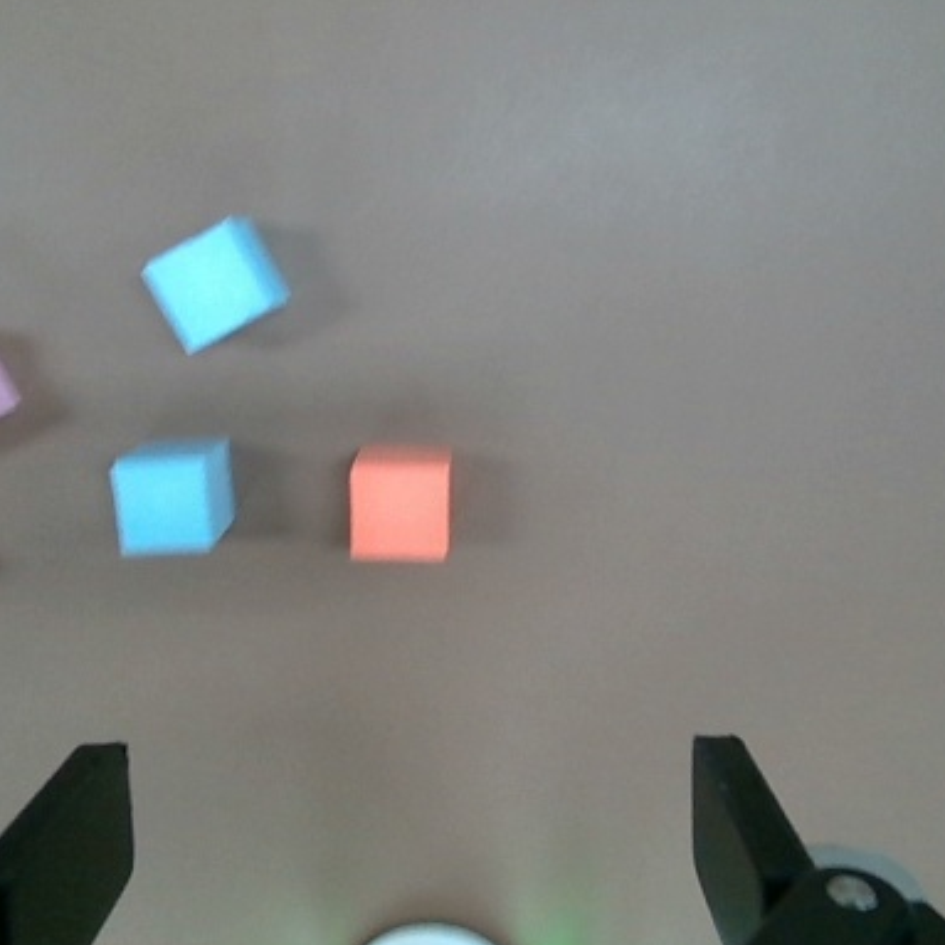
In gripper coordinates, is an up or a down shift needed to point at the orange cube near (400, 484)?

down

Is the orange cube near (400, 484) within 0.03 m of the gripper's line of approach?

nope

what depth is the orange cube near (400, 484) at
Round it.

0.61 m

